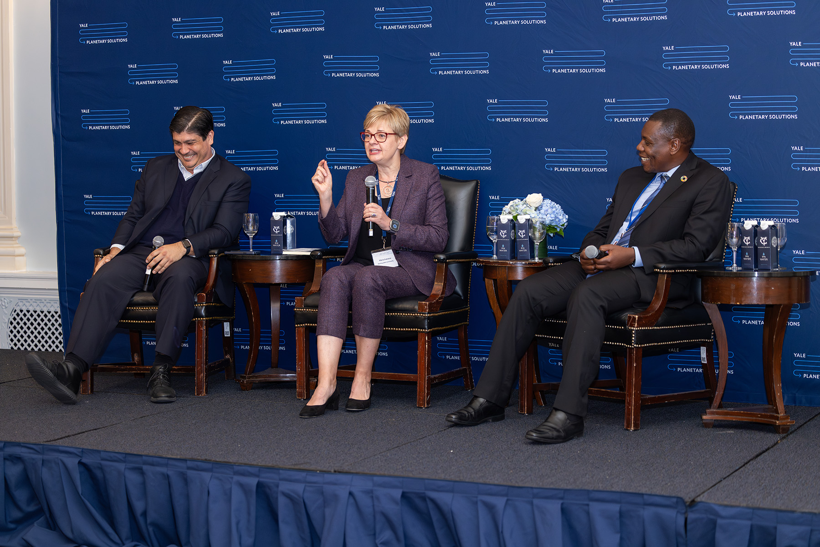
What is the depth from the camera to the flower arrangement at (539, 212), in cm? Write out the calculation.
Edge pixels: (504, 206), (563, 234)
Actual size across the view ≈ 30.0 cm
Size in pixels = √((563 - 504)² + (234 - 206)²) = 65 px
Focal length ≈ 800 px
Depth = focal length · actual size / size in pixels = 800 · 30.0 / 65 = 369.2 cm
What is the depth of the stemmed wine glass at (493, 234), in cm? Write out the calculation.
Edge pixels: (495, 215), (492, 257)
Actual size across the view ≈ 19.5 cm
Size in pixels = √((495 - 492)² + (257 - 215)²) = 42 px
Depth = focal length · actual size / size in pixels = 800 · 19.5 / 42 = 371.4 cm
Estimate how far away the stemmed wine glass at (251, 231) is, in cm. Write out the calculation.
Edge pixels: (251, 213), (251, 252)
Actual size across the view ≈ 20.0 cm
Size in pixels = 252 - 213 = 39 px
Depth = focal length · actual size / size in pixels = 800 · 20.0 / 39 = 410.3 cm
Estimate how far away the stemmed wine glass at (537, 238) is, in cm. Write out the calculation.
Edge pixels: (537, 218), (537, 261)
Actual size across the view ≈ 19.7 cm
Size in pixels = 261 - 218 = 43 px
Depth = focal length · actual size / size in pixels = 800 · 19.7 / 43 = 366.5 cm
